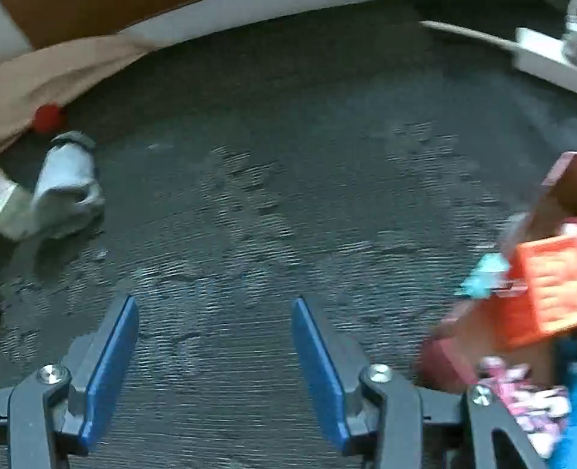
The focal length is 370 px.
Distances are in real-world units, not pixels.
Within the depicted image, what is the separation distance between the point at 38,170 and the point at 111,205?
0.144 m

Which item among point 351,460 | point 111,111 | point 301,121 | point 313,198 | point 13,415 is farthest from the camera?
point 111,111

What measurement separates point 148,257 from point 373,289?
0.176m

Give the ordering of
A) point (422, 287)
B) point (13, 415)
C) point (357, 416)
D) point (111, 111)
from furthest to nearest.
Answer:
1. point (111, 111)
2. point (422, 287)
3. point (357, 416)
4. point (13, 415)

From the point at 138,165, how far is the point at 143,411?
0.737 feet

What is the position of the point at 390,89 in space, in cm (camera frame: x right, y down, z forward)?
(10.0, -13.1, 31.5)

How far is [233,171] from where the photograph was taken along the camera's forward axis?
305 millimetres

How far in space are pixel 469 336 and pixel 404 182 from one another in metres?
0.125

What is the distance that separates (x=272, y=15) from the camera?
15.40 inches

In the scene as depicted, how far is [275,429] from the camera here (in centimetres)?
21.3

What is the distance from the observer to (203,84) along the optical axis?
0.361 m

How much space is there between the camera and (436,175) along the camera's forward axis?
0.271 metres

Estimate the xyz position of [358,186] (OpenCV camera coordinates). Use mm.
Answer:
(55, -36, 279)

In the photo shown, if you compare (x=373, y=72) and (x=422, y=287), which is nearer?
(x=422, y=287)

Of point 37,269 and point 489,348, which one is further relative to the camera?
point 37,269

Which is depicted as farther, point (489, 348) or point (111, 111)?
point (111, 111)

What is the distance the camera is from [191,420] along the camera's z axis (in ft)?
0.728

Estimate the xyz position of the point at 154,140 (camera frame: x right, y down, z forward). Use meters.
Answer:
(-0.131, -0.093, 0.338)

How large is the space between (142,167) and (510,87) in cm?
37.4

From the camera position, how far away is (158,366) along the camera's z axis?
24.2 cm

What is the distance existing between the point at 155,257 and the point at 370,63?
272mm

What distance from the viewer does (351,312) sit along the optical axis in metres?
0.240

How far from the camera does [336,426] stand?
0.073 meters
